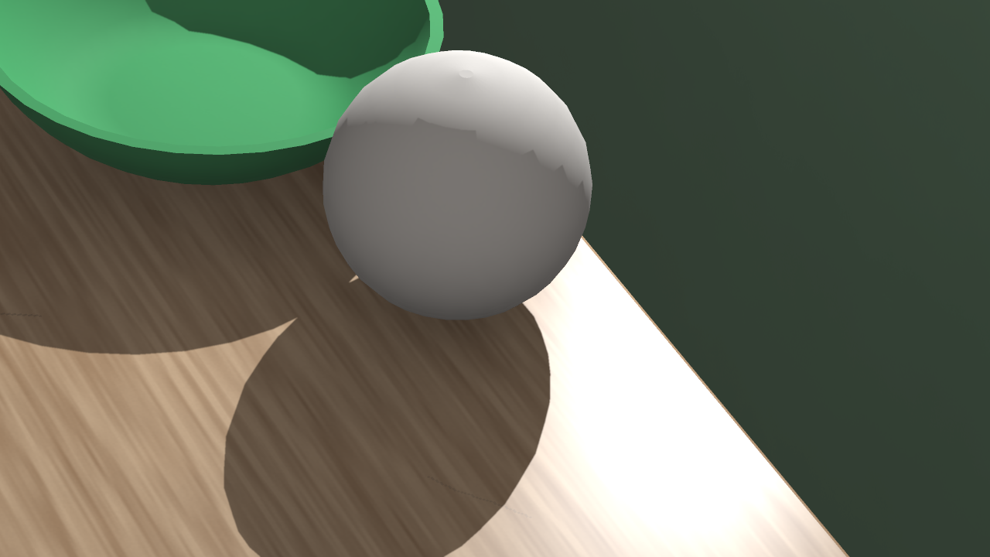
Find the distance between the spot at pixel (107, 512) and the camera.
680 mm
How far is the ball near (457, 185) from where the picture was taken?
698 mm
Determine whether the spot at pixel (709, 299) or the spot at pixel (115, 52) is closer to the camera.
the spot at pixel (115, 52)
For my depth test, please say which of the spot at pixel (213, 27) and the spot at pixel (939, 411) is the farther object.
the spot at pixel (939, 411)
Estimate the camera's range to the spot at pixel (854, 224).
1234 mm
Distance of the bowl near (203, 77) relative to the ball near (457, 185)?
116 mm
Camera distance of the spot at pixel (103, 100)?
784 mm
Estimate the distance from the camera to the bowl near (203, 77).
794 mm
